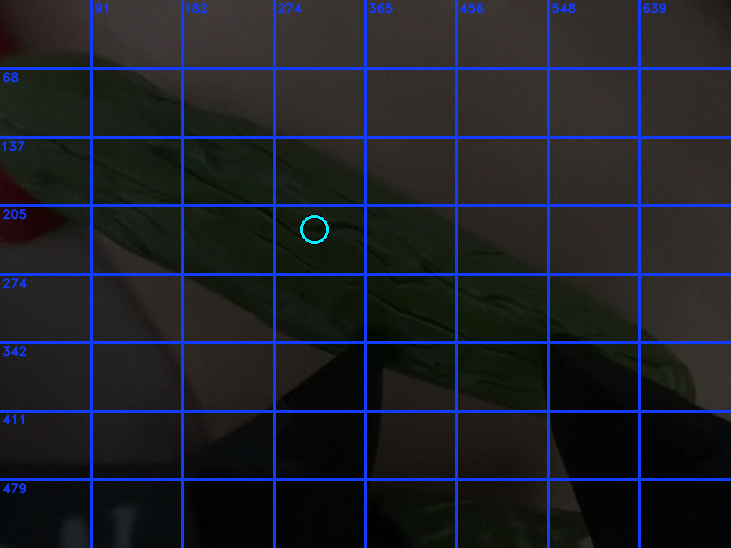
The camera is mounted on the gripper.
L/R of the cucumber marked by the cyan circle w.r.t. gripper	Left.
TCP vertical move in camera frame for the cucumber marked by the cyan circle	Up.
